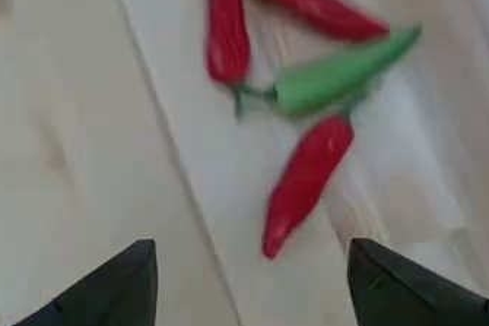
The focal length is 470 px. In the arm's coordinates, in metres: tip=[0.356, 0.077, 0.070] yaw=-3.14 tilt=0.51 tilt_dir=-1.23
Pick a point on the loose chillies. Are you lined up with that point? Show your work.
Loose chillies: pixel (332, 76)
Going straight down, the gripper lands at: (274, 253)
Gap right in the image: about 0.021 m
Gap up in the image: about 0.063 m
Image right, in the arm's axes = (cos(yaw), sin(yaw)) = (cos(-3.14), sin(-3.14)) = (-1.000, -0.002)
Image up, in the arm's axes = (-sin(yaw), cos(yaw)) = (0.002, -1.000)
Move = gap right * image right + gap up * image up = 0.021 * (-1.000, -0.002) + 0.063 * (0.002, -1.000) = (-0.021, -0.063) m
Target = tip + move = (0.356, 0.077) + (-0.021, -0.063) = (0.335, 0.014) m
Distance to move = sqrt((-0.021)^2 + (-0.063)^2) = 0.066 m
Lined up (within 0.02 m)? 0.066 >= 0.02, so no
